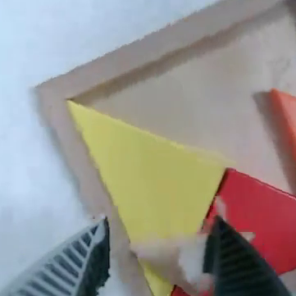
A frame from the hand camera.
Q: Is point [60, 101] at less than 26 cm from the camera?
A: yes
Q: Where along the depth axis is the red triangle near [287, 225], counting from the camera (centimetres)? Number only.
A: 15.1
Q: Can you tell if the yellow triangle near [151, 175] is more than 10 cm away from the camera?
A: yes
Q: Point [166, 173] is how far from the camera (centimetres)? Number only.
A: 14.9
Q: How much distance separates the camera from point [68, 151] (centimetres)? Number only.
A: 14.9
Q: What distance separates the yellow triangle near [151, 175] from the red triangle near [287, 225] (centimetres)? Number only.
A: 5.8
